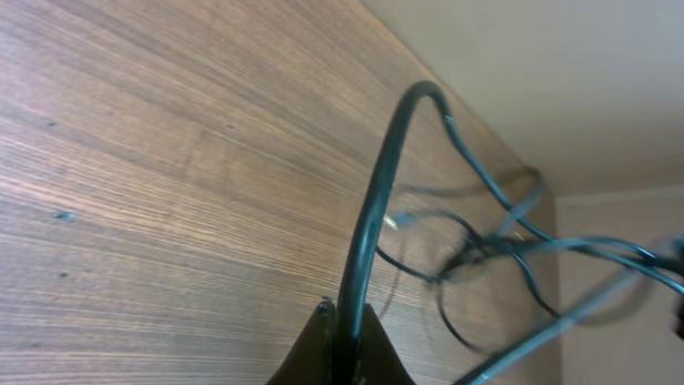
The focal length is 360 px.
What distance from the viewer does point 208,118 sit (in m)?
0.324

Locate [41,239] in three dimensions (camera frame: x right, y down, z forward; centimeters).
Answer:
(-19.5, 3.0, 23.3)

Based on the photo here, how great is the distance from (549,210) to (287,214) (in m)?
0.812

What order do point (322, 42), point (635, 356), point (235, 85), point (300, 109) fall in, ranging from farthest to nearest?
point (635, 356)
point (322, 42)
point (300, 109)
point (235, 85)

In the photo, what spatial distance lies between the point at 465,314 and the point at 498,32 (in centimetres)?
43.3

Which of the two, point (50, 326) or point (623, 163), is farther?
point (623, 163)

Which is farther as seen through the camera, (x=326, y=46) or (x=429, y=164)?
(x=429, y=164)

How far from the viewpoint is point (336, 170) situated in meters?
0.424

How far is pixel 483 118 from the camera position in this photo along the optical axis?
707 mm

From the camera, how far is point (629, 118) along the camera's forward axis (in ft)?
2.094

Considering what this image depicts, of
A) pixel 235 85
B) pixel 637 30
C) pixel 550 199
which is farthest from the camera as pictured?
pixel 550 199

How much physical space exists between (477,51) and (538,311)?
578 millimetres

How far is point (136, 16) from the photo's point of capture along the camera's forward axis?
294 mm

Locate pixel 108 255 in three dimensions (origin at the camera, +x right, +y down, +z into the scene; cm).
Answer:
(-16.7, 4.5, 25.6)

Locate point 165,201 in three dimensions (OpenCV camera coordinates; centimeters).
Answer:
(-14.1, 0.7, 28.8)

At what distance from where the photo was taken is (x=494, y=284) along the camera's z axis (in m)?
0.660

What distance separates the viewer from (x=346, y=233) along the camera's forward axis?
419 millimetres

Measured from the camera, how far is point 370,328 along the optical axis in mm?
76

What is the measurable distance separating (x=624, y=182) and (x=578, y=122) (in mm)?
297

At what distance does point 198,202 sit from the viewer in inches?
12.07

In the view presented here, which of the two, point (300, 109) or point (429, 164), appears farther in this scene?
point (429, 164)

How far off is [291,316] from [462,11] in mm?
455

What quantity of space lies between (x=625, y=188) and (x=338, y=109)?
0.818 meters
